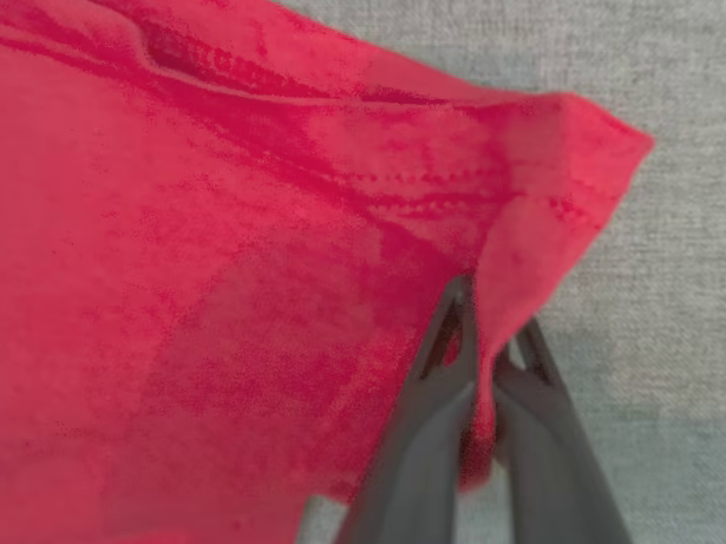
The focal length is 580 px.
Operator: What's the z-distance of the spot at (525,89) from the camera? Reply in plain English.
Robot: Somewhere near 10.2 cm.
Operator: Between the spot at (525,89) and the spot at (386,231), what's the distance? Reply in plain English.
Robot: I get 3.7 cm.
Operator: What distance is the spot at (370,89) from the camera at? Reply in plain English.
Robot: I'd estimate 10.3 cm.
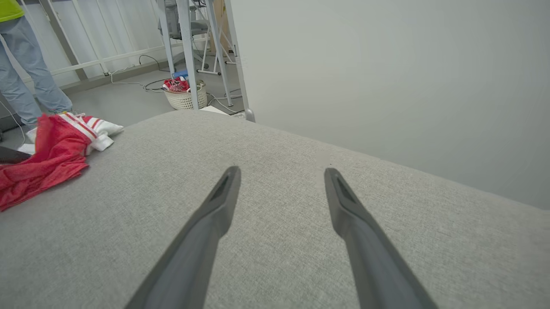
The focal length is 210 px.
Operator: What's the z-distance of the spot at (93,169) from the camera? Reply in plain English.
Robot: Somewhere near 31.7 cm.
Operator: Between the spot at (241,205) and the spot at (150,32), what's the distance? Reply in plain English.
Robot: I get 323.4 cm.
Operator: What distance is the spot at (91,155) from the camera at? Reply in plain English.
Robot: I'd estimate 35.9 cm.
